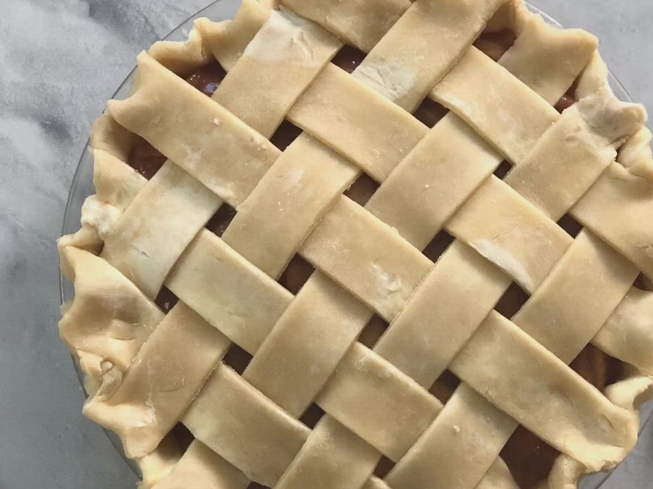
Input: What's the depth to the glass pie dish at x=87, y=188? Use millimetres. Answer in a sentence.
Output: In camera coordinates, the glass pie dish at x=87, y=188 has a depth of 543 mm.
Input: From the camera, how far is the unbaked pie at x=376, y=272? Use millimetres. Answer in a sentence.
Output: In camera coordinates, the unbaked pie at x=376, y=272 has a depth of 466 mm.
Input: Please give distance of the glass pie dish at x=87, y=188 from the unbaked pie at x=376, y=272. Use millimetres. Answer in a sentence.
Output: Measured in 3D, the distance from the glass pie dish at x=87, y=188 to the unbaked pie at x=376, y=272 is 145 mm.
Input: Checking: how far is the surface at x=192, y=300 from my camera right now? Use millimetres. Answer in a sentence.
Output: The distance from the camera to the surface at x=192, y=300 is 473 mm.
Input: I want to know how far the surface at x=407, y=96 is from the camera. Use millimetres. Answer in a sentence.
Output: The surface at x=407, y=96 lies at roughly 477 mm from the camera.
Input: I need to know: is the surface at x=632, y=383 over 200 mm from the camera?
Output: yes
